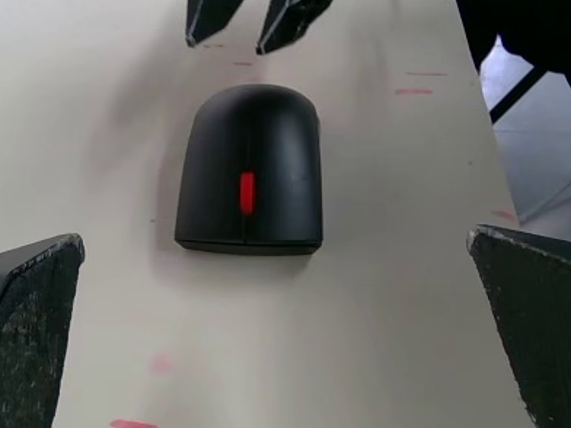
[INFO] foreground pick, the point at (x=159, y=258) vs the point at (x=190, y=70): the point at (x=159, y=258)
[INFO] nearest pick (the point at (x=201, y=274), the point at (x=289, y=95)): the point at (x=201, y=274)
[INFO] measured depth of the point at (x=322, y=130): 11.5 inches
